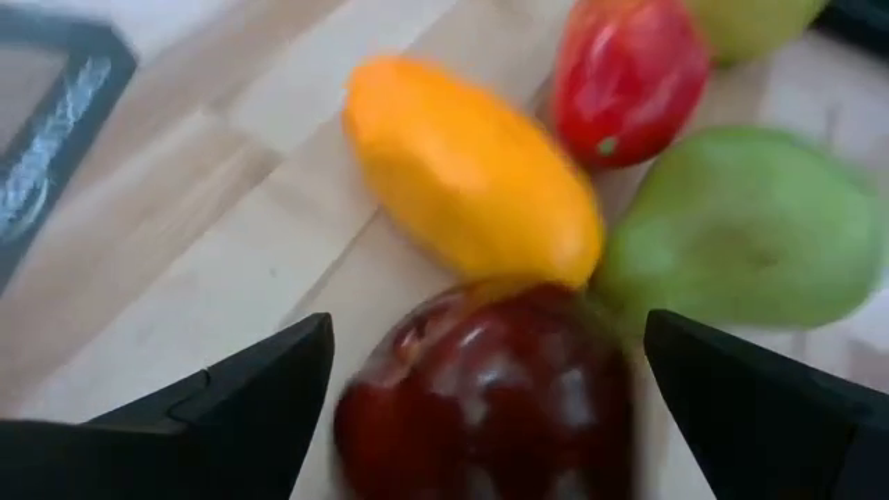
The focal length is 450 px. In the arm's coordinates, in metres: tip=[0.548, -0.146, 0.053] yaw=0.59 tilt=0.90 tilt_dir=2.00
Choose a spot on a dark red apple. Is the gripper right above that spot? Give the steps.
Dark red apple: at (486, 404)
Going straight down, the gripper lands at: (490, 332)
Gap right in the picture ≈ -0.005 m
Gap up in the picture ≈ -0.021 m
Picture right, in the arm's axes = (cos(yaw), sin(yaw)) = (cos(0.59), sin(0.59)) = (0.831, 0.556)
Picture up, in the arm's axes = (-sin(yaw), cos(yaw)) = (-0.556, 0.831)
Move = gap right × picture right + gap up × picture up = -0.005 × (0.831, 0.556) + (-0.021) × (-0.556, 0.831) = (0.008, -0.020) m
Target = tip + move = (0.548, -0.146) + (0.008, -0.020) = (0.556, -0.166) m
Distance to move = √(0.008² + (-0.020)²) = 0.022 m
Lined up (within 0.02 m)? 0.022 ≥ 0.02, so no
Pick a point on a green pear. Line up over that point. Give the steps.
Green pear: at (743, 224)
Going straight down, the gripper lands at: (490, 332)
Gap right in the picture ≈ 0.075 m
Gap up in the picture ≈ 0.035 m
Picture right, in the arm's axes = (cos(yaw), sin(yaw)) = (cos(0.59), sin(0.59)) = (0.831, 0.556)
Picture up, in the arm's axes = (-sin(yaw), cos(yaw)) = (-0.556, 0.831)
Move = gap right × picture right + gap up × picture up = 0.075 × (0.831, 0.556) + 0.035 × (-0.556, 0.831) = (0.043, 0.071) m
Target = tip + move = (0.548, -0.146) + (0.043, 0.071) = (0.591, -0.075) m
Distance to move = √(0.043² + 0.071²) = 0.083 m
Lined up before moving (within 0.02 m)? 0.083 ≥ 0.02, so no
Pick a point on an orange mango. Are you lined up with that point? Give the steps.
Orange mango: at (466, 167)
Going straight down, the gripper lands at: (490, 332)
Gap right in the picture ≈ -0.004 m
Gap up in the picture ≈ 0.053 m
Picture right, in the arm's axes = (cos(yaw), sin(yaw)) = (cos(0.59), sin(0.59)) = (0.831, 0.556)
Picture up, in the arm's axes = (-sin(yaw), cos(yaw)) = (-0.556, 0.831)
Move = gap right × picture right + gap up × picture up = -0.004 × (0.831, 0.556) + 0.053 × (-0.556, 0.831) = (-0.033, 0.042) m
Target = tip + move = (0.548, -0.146) + (-0.033, 0.042) = (0.515, -0.104) m
Distance to move = √((-0.033)² + 0.042²) = 0.053 m
Lined up (within 0.02 m)? 0.053 ≥ 0.02, so no
